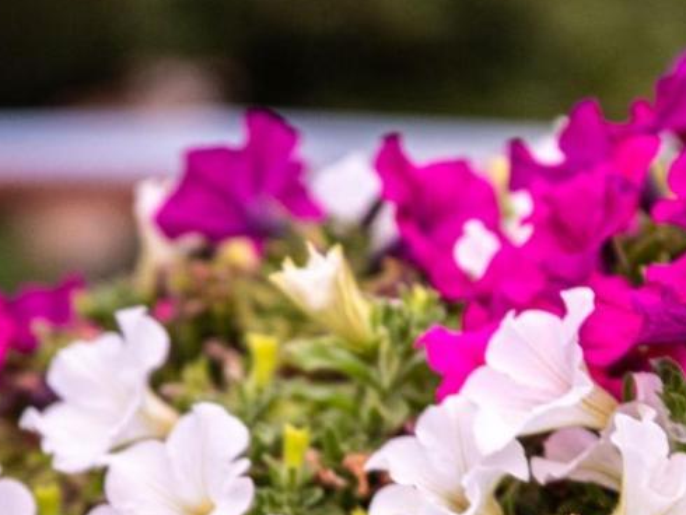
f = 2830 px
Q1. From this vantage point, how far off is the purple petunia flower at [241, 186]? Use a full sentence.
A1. The camera sees the purple petunia flower at [241, 186] at a depth of 101.5 cm.

